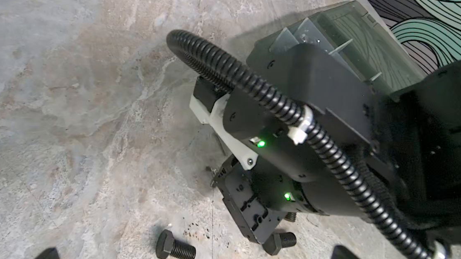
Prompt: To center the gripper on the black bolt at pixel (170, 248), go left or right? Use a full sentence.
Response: Relative to the end effector, the black bolt at pixel (170, 248) falls on the left.

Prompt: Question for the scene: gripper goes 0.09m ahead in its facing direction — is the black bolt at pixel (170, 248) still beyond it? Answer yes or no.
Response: Yes

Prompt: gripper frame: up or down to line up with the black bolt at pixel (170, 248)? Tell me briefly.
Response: Shift down.

